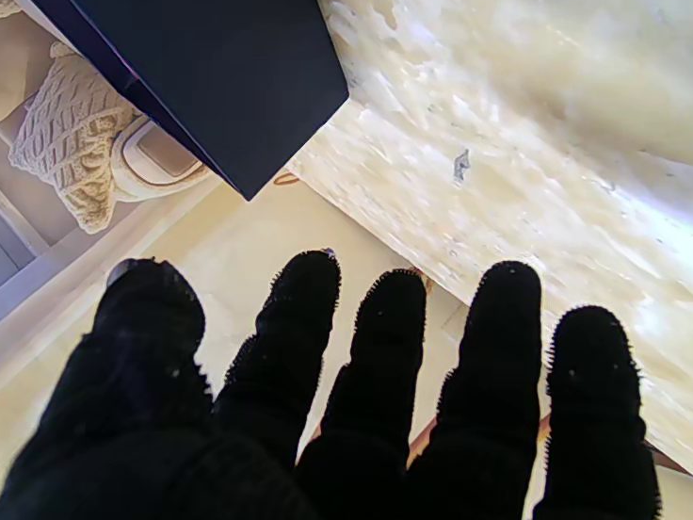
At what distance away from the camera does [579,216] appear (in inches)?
8.03

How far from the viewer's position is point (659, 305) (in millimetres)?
217

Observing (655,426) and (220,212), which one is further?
(220,212)

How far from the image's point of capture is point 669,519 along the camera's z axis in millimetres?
381

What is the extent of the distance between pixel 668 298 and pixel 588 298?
0.175 feet

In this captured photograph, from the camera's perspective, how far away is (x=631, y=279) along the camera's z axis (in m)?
0.215

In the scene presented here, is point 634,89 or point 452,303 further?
point 452,303

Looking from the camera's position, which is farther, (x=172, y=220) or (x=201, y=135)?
(x=172, y=220)

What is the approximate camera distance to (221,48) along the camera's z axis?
185 millimetres

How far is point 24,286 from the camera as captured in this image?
1.734ft

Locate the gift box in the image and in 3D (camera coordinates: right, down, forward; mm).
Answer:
[209, 31], at (-49, -80, 177)

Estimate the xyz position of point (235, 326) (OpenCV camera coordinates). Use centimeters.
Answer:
(-11.1, 6.6, 50.2)

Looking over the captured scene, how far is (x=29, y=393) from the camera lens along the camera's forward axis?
488 mm

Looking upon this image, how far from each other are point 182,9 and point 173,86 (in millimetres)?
26

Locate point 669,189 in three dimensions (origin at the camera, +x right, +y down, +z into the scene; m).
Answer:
(0.093, -0.020, 0.156)

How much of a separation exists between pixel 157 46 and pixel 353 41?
0.279 feet

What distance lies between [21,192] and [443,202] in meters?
0.526

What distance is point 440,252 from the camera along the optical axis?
376 mm
